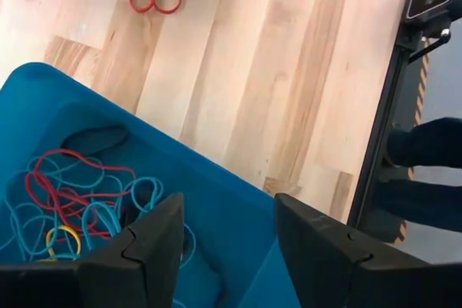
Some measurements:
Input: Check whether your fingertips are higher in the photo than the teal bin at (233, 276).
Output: yes
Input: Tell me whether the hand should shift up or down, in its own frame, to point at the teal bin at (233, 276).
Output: down
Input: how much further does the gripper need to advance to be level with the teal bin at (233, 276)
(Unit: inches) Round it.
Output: 4in
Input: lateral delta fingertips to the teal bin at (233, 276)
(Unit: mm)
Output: right by 17mm
